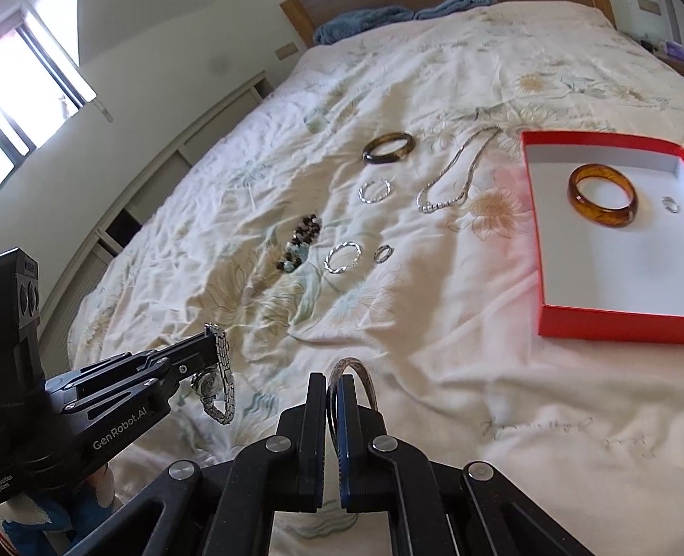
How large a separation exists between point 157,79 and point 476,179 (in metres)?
1.786

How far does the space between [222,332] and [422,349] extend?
0.461 feet

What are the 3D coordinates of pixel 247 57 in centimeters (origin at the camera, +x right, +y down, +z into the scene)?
(-64.6, -160.0, 173.0)

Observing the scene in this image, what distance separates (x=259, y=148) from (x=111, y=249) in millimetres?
1024

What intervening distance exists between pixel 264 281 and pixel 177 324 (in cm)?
11.7

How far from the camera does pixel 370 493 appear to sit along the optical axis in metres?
0.057

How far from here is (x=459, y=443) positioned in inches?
6.37

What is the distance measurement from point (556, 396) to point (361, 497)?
0.507 feet

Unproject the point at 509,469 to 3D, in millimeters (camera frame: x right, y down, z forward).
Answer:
(99, 108, 135)

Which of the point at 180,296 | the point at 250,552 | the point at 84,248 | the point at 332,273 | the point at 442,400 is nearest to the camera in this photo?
the point at 250,552

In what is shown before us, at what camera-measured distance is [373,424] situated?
0.082 m

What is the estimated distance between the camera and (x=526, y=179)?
0.262 meters

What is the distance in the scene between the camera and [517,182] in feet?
0.863

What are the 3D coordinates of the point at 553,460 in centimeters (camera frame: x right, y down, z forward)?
(12.2, 9.9, 12.1)

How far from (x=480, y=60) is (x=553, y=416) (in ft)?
2.365

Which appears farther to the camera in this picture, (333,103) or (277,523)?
(333,103)

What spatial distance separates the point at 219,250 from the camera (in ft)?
1.356

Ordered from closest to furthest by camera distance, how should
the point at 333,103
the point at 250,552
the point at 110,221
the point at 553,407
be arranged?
the point at 250,552 → the point at 553,407 → the point at 333,103 → the point at 110,221

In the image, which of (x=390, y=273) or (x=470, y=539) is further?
(x=390, y=273)

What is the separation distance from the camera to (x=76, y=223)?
3.295ft

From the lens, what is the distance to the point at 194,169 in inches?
38.54

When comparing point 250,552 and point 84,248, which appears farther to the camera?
point 84,248

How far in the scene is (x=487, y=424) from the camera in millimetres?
162
